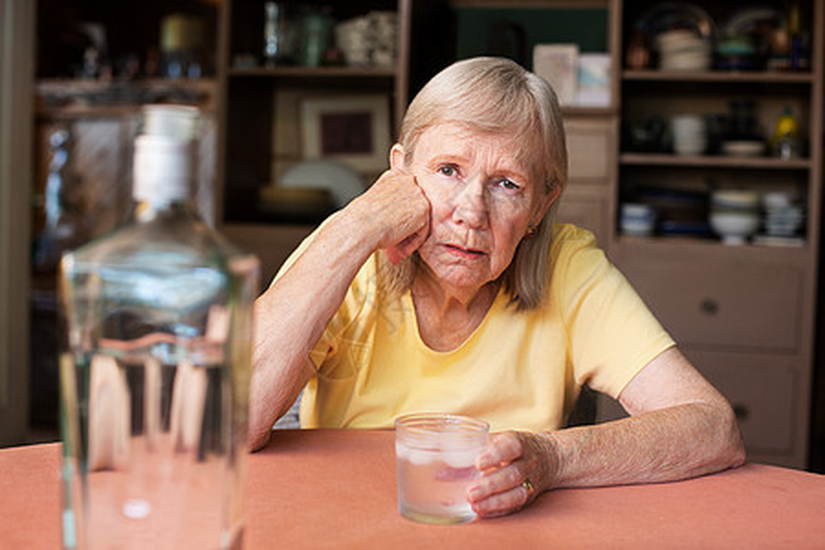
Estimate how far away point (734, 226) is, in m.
3.551
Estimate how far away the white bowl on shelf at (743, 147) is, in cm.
360.2
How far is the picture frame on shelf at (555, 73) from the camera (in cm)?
353.5
